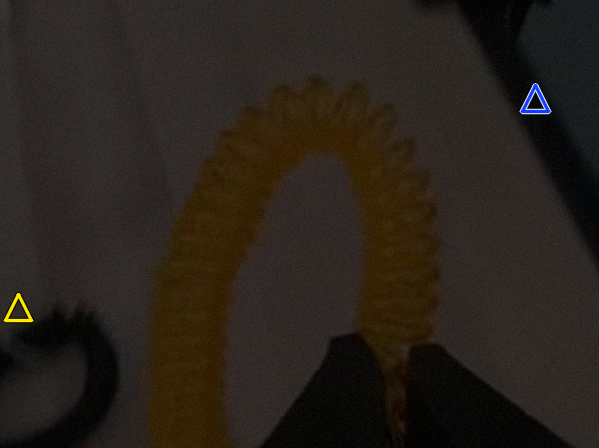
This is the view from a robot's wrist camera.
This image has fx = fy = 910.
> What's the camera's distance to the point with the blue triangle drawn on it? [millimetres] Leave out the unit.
392
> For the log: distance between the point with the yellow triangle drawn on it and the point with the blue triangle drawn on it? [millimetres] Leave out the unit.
231
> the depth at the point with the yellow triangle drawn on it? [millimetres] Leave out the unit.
307
